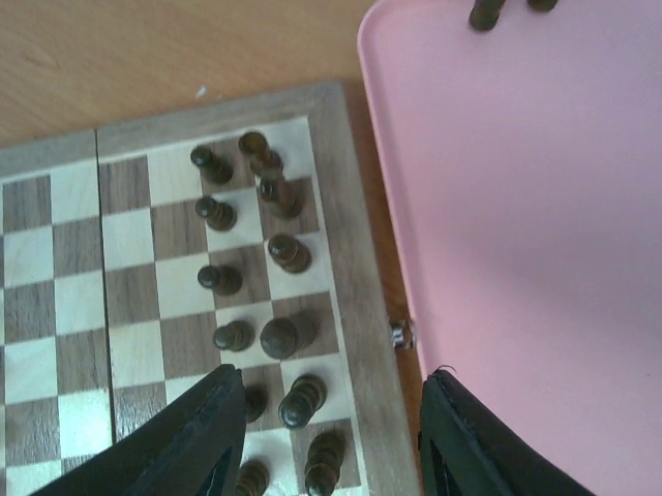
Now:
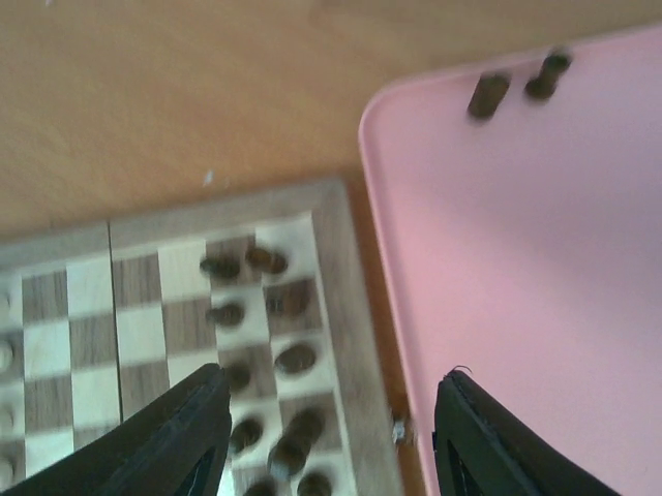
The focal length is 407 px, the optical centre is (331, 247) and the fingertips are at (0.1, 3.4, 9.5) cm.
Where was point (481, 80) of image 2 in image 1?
out of view
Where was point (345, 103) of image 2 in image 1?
[344, 15]
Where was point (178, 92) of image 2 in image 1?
[170, 5]
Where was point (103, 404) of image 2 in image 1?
[88, 310]
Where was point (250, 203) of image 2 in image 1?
[244, 106]
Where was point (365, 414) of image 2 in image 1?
[363, 315]
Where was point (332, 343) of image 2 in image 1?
[328, 245]
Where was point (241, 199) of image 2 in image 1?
[234, 102]
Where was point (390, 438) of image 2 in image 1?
[389, 341]
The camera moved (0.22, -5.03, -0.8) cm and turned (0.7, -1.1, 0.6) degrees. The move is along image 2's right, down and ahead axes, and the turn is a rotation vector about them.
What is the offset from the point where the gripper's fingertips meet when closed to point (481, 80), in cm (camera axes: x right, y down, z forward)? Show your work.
Same point in image 1: out of view, so can't triangulate
Depth by eye ≈ 22.2 cm
Right of the camera = (x - centre x) × depth / focal length = (481 - 331) × 22.2 / 407 = 8.2 cm
Down from the camera = (y - centre y) × depth / focal length = (80 - 247) × 22.2 / 407 = -9.1 cm
Offset = (right, down, depth) - fingertips = (8.2, -9.1, 22.2) - (0.1, 3.4, 9.5) = (8.1, -12.5, 12.7) cm
Between the fingers? no
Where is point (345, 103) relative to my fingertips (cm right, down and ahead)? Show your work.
Same point in image 1: (344, 15)
Lens distortion: small
Corrected for the turn = (344, 15) rotated by (-0.7, 1.1, -0.6) degrees = (349, 21)
Parallax in y = 21 - 103 = -82 px
Pixels from centre = 21 - 247 = -226 px
Depth = (focal length × move down - pixels from centre × move ahead) / parallax = (407 × (-5.03) - (-226) × (-0.8)) / (-82) = (-2047.21 - 180.8) / (-82) = -2228.01 / (-82) = 27.2 cm
Right of the camera = (x - centre x) × depth / focal length = (345 - 331) × 27.2 / 407 = 0.9 cm
Down from the camera = (y - centre y) × depth / focal length = (103 - 247) × 27.2 / 407 = -9.6 cm
Offset = (right, down, depth) - fingertips = (0.9, -9.6, 27.2) - (0.1, 3.4, 9.5) = (0.8, -13.0, 17.7) cm
Between the fingers? no
